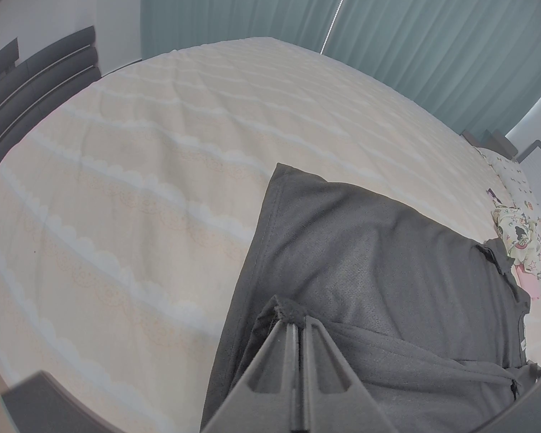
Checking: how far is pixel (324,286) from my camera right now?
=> 13.5 centimeters
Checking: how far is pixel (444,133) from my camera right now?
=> 61.4 centimeters
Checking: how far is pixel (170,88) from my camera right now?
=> 27.8 centimeters
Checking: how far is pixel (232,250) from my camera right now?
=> 14.7 centimeters
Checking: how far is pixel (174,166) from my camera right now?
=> 18.0 centimeters
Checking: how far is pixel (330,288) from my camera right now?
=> 13.4 centimeters
